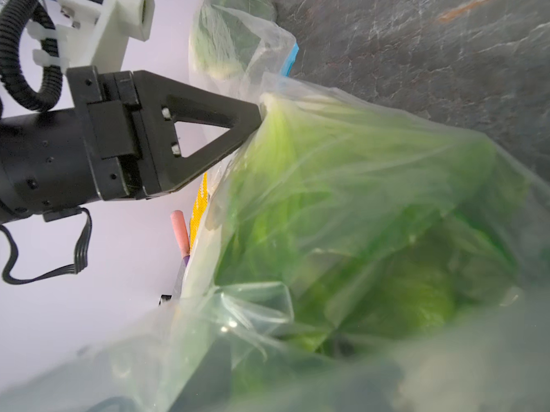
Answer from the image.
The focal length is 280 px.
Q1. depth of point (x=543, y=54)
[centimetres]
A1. 11.9

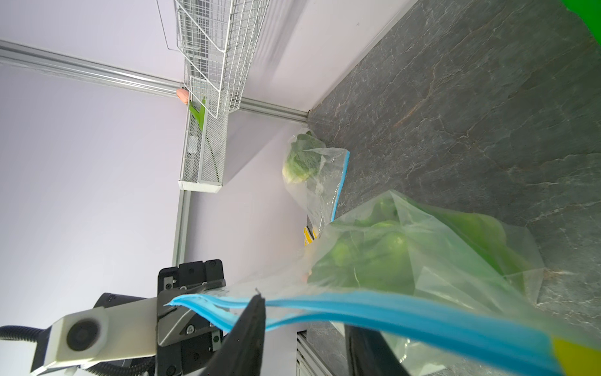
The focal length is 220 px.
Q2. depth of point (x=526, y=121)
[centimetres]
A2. 23.5

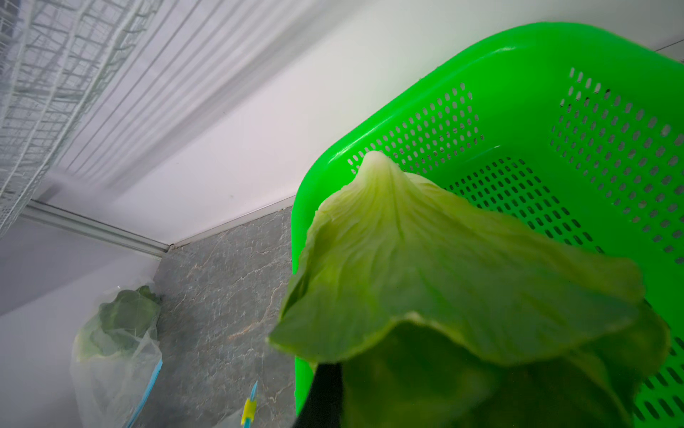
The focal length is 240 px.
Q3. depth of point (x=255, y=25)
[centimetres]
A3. 23.1

